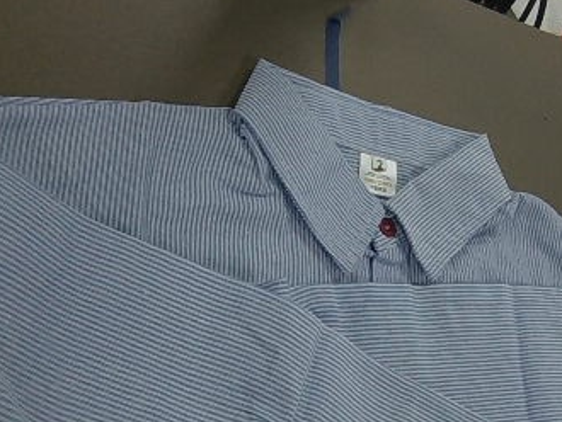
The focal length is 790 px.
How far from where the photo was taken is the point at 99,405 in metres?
0.346

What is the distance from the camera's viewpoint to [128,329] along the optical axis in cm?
36.4

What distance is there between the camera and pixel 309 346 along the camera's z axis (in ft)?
1.327

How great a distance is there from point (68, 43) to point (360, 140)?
169 mm

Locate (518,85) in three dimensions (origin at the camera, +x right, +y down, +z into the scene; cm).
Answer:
(17.2, -9.1, 56.6)

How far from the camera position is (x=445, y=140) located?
1.664 ft

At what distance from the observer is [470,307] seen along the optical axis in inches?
18.44

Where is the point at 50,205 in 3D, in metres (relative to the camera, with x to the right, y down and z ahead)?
(-0.102, -0.002, 0.368)

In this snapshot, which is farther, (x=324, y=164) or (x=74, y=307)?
(x=324, y=164)

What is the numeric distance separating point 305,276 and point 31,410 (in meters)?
0.153

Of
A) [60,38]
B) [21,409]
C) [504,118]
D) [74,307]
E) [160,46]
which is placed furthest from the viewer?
[504,118]

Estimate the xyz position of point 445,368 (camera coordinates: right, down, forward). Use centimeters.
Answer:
(9.4, 9.0, 44.4)

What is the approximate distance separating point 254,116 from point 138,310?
0.411ft

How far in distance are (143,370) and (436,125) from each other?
25.4 cm

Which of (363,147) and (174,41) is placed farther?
(363,147)

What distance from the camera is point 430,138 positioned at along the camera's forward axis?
50.2 centimetres

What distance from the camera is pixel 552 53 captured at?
0.600m

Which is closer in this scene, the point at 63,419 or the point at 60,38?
the point at 63,419

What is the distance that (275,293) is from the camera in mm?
403

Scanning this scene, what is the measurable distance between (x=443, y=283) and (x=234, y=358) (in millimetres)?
148

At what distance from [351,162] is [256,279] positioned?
0.102 metres

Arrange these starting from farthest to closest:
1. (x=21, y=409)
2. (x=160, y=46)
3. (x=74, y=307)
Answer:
(x=160, y=46)
(x=74, y=307)
(x=21, y=409)

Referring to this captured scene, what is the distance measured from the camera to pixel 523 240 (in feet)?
1.689
